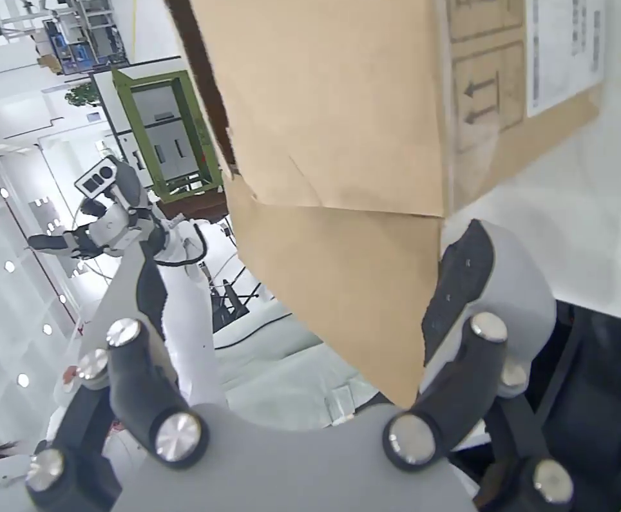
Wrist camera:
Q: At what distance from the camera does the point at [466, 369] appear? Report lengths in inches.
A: 2.7in.
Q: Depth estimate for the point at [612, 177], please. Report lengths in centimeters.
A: 19.1cm.
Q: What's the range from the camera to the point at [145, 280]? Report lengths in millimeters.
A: 100mm.
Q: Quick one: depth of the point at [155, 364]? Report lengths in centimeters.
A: 7.6cm.
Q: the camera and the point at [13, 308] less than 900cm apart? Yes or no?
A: Yes.
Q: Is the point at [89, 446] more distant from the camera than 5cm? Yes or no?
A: Yes.
